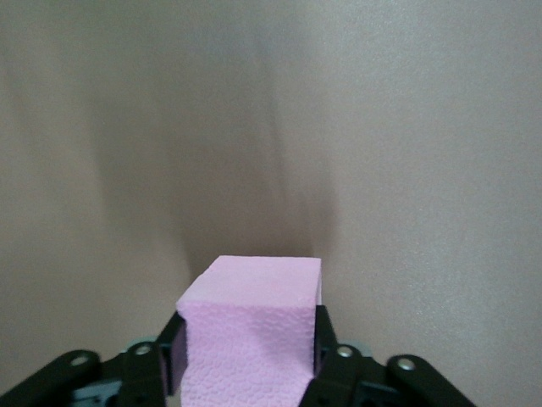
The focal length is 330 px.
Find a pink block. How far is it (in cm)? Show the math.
Position in the image: (249, 309)
Opposite edges: (187, 331), (313, 331)
Apparent size = 313 - 187 = 126 px
Physical size ≈ 5.1 cm
Distance = focal length * physical size / apparent size = 330 * 5.1 / 126 = 13.4 cm
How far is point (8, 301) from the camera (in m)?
0.237
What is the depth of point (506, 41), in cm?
17.2
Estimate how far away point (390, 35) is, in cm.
18.1
